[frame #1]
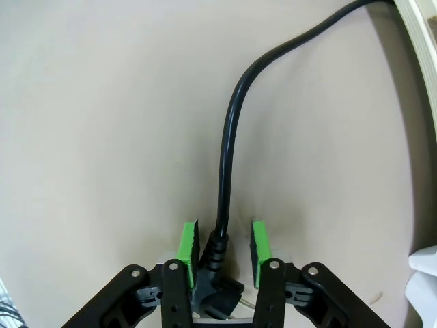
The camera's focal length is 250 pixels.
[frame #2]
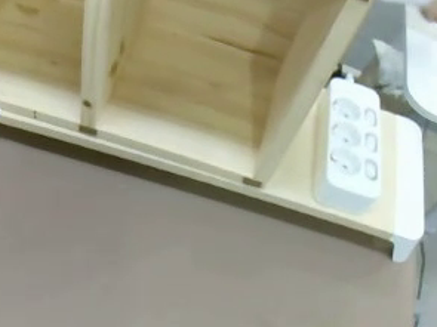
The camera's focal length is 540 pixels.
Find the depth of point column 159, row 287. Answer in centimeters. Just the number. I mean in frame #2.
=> 56.0
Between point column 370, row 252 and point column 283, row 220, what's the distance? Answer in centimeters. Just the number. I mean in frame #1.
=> 9.1
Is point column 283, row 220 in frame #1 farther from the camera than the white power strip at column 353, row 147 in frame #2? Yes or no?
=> No.
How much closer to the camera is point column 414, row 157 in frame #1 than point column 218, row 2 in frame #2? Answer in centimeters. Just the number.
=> 46.2
